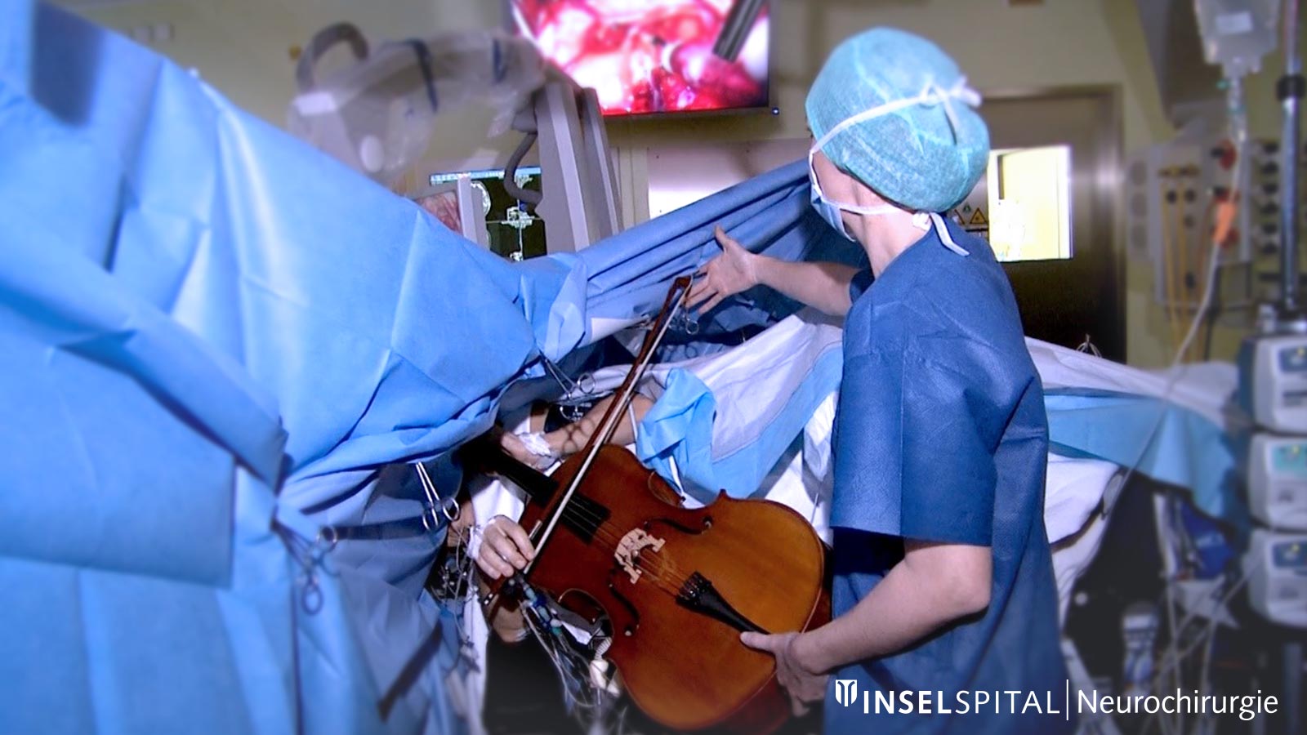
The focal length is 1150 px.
Operator: Which would the camera see as farther away: the surgeon in blue scrubs near (916, 416) or the violin bow near (605, 425)?
Robot: The violin bow.
Operator: Any idea how wide the blue surgical cap near (906, 132) is? [m]
Robot: Roughly 0.24 metres.
Operator: How far apart, point to point, are the blue surgical cap near (906, 132) and the violin bow near (605, 425)? [m]
Robot: Roughly 0.73 metres.
Operator: Compared to 0.01 metres, is the violin bow near (605, 425) wider?
Robot: Yes.
